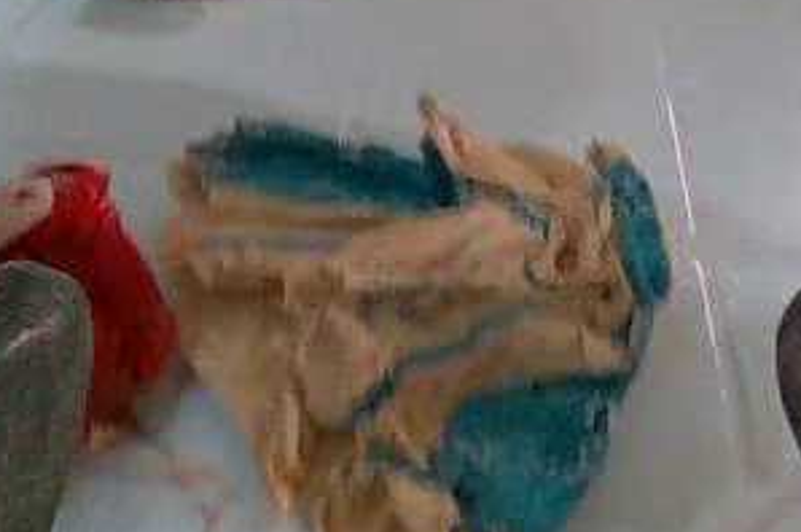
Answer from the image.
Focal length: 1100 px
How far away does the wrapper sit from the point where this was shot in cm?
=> 20.7 centimeters
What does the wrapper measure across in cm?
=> 9.5 centimeters
